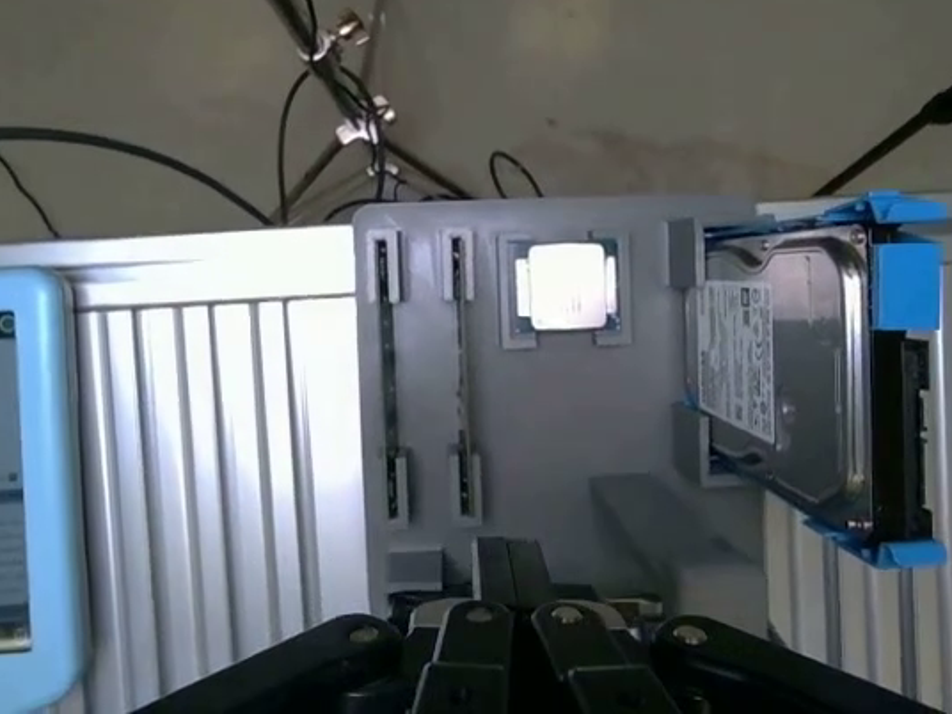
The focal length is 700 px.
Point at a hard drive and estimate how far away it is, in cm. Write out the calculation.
Position in the image: (807, 389)
Edge pixels: (805, 230), (811, 516)
Size in pixels = sqrt((811 - 805)**2 + (516 - 230)**2) = 286 px
Actual size ~ 9.9 cm
Distance from the camera = focal length * actual size / size in pixels = 700 * 9.9 / 286 = 24.2 cm
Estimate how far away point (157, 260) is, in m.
0.36
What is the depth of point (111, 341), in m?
0.36
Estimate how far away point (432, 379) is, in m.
0.36
